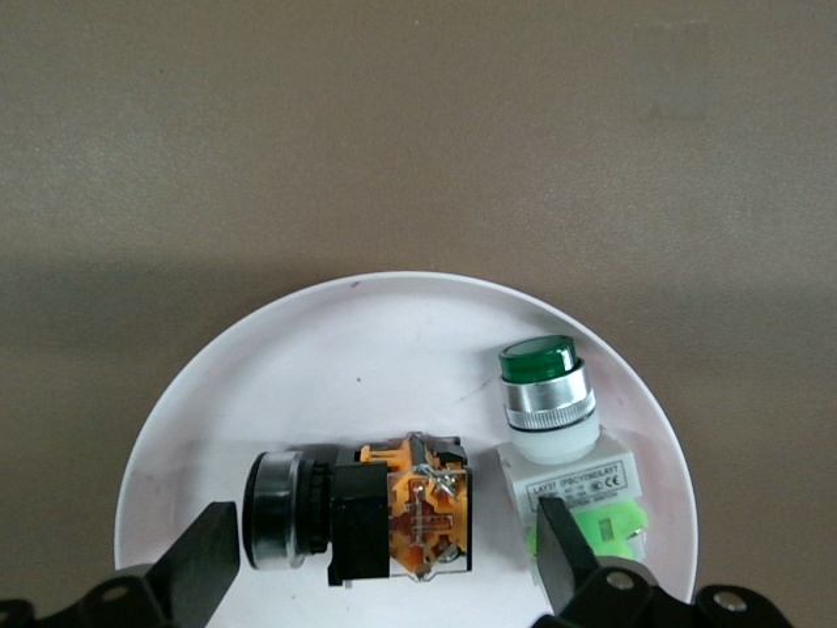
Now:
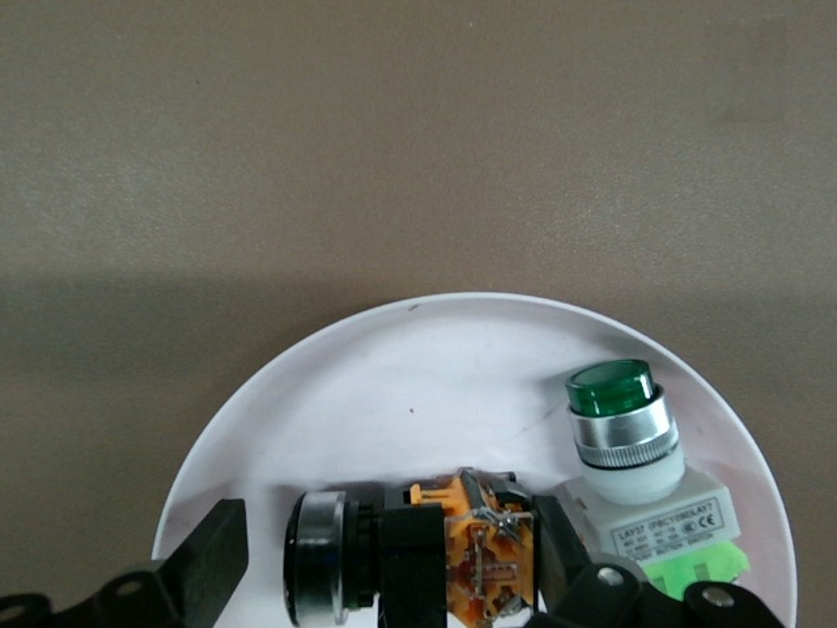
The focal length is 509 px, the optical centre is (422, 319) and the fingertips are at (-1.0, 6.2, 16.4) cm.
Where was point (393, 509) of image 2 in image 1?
[343, 466]
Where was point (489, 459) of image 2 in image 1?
[435, 425]
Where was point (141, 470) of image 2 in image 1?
[110, 429]
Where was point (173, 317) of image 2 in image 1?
[139, 290]
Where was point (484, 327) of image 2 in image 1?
[426, 304]
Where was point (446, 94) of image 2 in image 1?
[393, 88]
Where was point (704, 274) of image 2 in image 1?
[630, 259]
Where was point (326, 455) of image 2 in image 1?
[282, 419]
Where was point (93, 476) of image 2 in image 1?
[65, 435]
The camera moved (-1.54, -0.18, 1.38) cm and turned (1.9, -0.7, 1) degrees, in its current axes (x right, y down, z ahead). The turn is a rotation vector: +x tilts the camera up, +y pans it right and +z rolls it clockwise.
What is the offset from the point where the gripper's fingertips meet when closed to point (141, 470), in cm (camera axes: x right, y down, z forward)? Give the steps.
Same point in image 1: (110, 429)
Lens distortion: small
Corrected for the turn = (110, 429) rotated by (-1.9, 0.7, -1) degrees = (118, 451)
Disparity in x = 118 - 141 = -23 px
Pixels from centre = 118 - 422 = -304 px
Depth = (focal length * move right - pixels from centre * move ahead) / disparity = (509 * (-1.54) - (-304) * 1.38) / (-23) = (-783.86 - (-419.52)) / (-23) = -364.34 / (-23) = 15.8 cm
Right of the camera = (x - centre x) * depth / focal length = (141 - 422) * 15.8 / 509 = -8.7 cm
Down from the camera = (y - centre y) * depth / focal length = (470 - 319) * 15.8 / 509 = 4.7 cm
Offset = (right, down, depth) - fingertips = (-8.7, 4.7, 15.8) - (-1.0, 6.2, 16.4) = (-7.7, -1.5, -0.6) cm
Between the fingers? no
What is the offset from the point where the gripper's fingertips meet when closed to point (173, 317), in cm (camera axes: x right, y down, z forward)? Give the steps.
Same point in image 1: (139, 290)
Lens distortion: small
Corrected for the turn = (139, 290) rotated by (-1.9, 0.7, -1) degrees = (147, 312)
Disparity in x = 147 - 173 = -26 px
Pixels from centre = 147 - 422 = -275 px
Depth = (focal length * move right - pixels from centre * move ahead) / disparity = (509 * (-1.54) - (-275) * 1.38) / (-26) = (-783.86 - (-379.5)) / (-26) = -404.36 / (-26) = 15.6 cm
Right of the camera = (x - centre x) * depth / focal length = (173 - 422) * 15.6 / 509 = -7.6 cm
Down from the camera = (y - centre y) * depth / focal length = (317 - 319) * 15.6 / 509 = -0.1 cm
Offset = (right, down, depth) - fingertips = (-7.6, -0.1, 15.6) - (-1.0, 6.2, 16.4) = (-6.6, -6.3, -0.8) cm
Between the fingers? no
